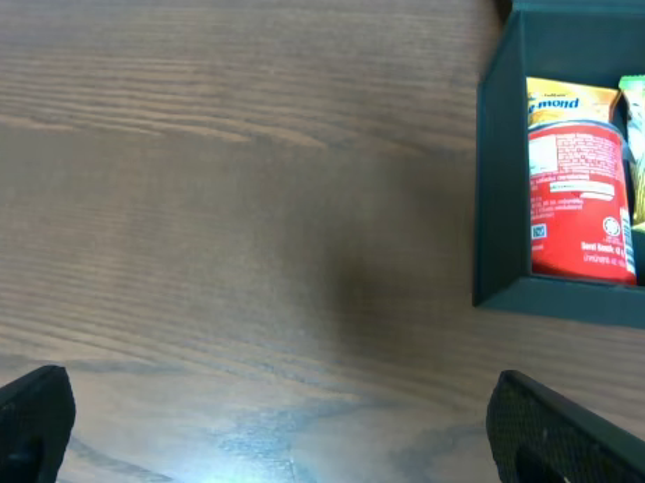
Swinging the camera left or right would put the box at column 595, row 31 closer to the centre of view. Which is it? right
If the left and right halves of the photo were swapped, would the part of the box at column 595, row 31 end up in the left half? yes
